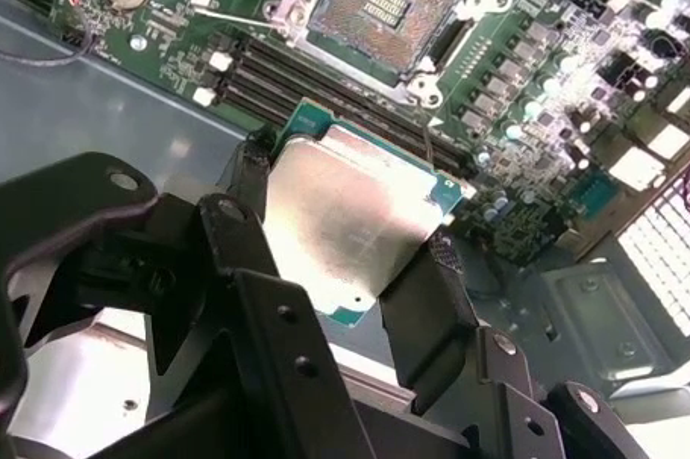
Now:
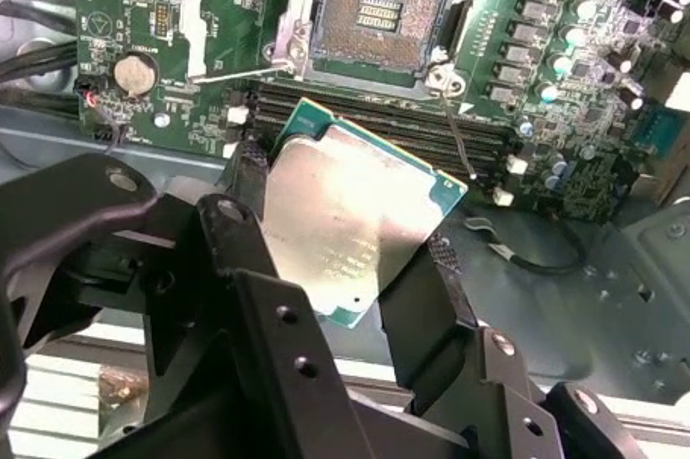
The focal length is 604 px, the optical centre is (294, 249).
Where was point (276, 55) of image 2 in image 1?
[277, 13]
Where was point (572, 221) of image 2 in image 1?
[496, 256]
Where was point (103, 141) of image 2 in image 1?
[70, 45]
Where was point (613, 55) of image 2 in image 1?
[576, 114]
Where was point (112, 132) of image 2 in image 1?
[83, 39]
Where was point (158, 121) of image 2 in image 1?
[134, 43]
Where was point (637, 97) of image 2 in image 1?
[585, 158]
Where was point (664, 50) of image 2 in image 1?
[618, 123]
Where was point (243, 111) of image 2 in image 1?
[226, 59]
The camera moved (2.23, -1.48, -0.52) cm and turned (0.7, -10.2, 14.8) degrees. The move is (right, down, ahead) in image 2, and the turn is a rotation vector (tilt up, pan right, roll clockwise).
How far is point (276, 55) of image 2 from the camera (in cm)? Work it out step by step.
Match in image 1: (277, 13)
Lens distortion: small
Without the rotation = (277, 13) rotated by (-0.7, 10.2, -14.8) degrees = (325, 19)
Shift in x = 325 - 276 = 49 px
Pixels from centre = 325 - 294 = 31 px
Depth = (focal length * move right - pixels from centre * move ahead) / shift = (604 * 2.23 - 31 * (-0.52)) / 49 = (1346.92 - (-16.12)) / 49 = 1363.04 / 49 = 27.8 cm
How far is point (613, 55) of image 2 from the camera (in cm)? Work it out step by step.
Match in image 1: (576, 114)
Lens distortion: small
Without the rotation = (576, 114) rotated by (-0.7, 10.2, -14.8) degrees = (668, 20)
Shift in x = 668 - 613 = 55 px
Pixels from centre = 668 - 294 = 374 px
Depth = (focal length * move right - pixels from centre * move ahead) / shift = (604 * 2.23 - 374 * (-0.52)) / 55 = (1346.92 - (-194.48)) / 55 = 1541.4 / 55 = 28.0 cm
